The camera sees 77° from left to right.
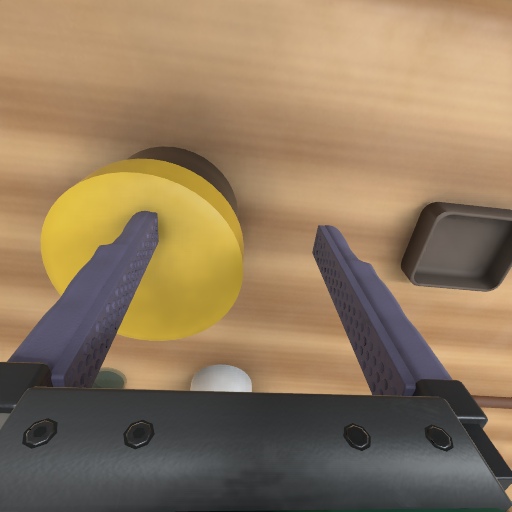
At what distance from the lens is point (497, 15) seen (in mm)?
194

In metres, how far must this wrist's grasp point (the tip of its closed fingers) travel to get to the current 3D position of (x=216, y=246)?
0.014

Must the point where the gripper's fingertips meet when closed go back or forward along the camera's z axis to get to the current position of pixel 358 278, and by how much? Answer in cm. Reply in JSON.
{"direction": "back", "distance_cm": 4.5}

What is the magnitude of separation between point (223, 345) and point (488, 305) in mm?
257

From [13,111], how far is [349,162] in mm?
230

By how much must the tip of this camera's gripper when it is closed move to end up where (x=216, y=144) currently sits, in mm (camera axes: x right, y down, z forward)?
(-18, -66, 58)

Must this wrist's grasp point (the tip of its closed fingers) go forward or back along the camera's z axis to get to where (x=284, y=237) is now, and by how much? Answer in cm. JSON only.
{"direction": "forward", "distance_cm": 9.6}

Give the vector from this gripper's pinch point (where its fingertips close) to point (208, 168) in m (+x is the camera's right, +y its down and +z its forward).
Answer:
(-0.023, -0.047, 0.051)

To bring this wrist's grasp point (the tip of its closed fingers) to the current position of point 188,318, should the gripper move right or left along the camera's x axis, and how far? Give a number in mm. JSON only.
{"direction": "left", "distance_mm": 32}

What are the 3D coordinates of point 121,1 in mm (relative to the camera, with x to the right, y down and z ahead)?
(-77, -145, 184)

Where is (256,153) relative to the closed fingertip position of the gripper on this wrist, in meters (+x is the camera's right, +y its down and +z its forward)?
(0.009, -0.061, 0.062)

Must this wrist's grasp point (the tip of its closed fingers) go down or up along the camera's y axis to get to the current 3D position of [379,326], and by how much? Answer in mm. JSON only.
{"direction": "down", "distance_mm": 34}

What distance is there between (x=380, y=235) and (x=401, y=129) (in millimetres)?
82

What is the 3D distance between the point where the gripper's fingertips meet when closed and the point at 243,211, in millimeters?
87

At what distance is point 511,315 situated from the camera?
313 millimetres

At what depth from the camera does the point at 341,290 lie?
0.421 feet

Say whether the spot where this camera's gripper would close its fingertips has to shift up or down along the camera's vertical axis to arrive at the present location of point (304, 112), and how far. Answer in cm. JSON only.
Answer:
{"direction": "up", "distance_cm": 8.4}

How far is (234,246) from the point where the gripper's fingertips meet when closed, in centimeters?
0.9

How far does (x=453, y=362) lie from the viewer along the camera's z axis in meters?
0.345

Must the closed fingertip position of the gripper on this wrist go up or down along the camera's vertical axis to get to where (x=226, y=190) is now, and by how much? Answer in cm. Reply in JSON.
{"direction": "up", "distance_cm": 3.3}
